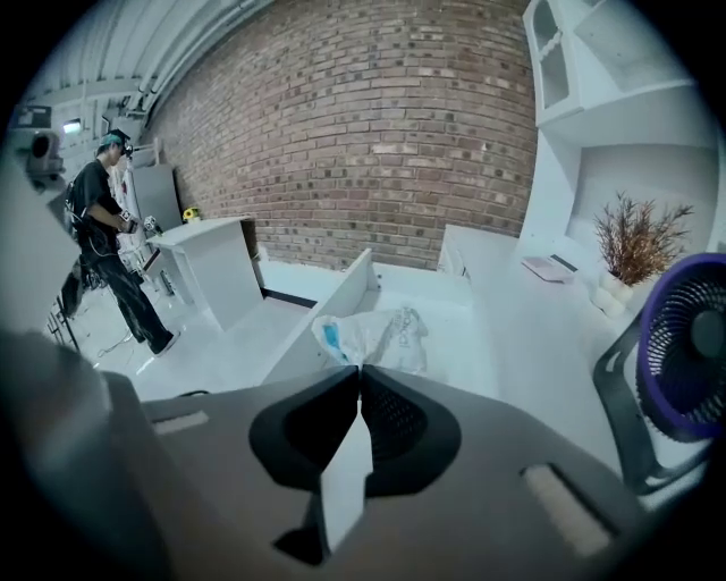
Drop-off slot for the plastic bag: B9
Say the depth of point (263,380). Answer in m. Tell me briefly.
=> Roughly 0.155 m.
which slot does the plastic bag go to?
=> Slot B9.
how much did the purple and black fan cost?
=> Can't tell the price from a photo.
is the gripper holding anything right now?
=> It looks like a flat white piece is between the jaws, but I can't tell for sure whether it's gripped.
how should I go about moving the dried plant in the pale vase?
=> Grip the vase gently, avoid the brittle stems.
